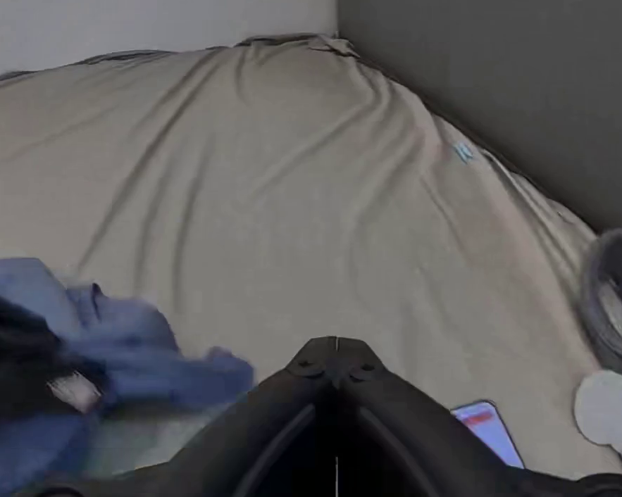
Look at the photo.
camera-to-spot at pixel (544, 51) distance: 44.9 cm
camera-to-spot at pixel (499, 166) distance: 59.4 cm
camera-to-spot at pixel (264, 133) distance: 70.1 cm
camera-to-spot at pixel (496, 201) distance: 52.8 cm
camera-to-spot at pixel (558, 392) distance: 31.3 cm
